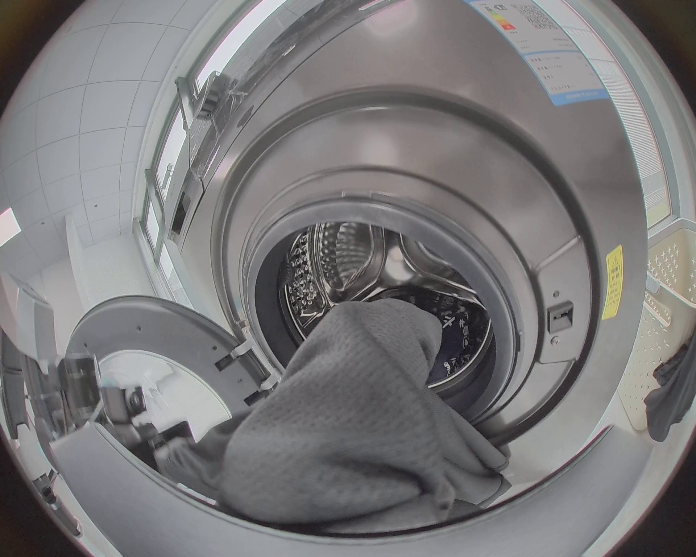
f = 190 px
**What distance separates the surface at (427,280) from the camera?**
~41.7 centimetres

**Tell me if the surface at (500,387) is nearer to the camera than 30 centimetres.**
Yes

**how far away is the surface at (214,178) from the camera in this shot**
~17.3 centimetres

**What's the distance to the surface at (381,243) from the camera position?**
~42.5 centimetres

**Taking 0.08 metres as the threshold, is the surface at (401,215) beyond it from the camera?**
Yes

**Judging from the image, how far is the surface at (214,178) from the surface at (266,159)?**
~8.2 centimetres

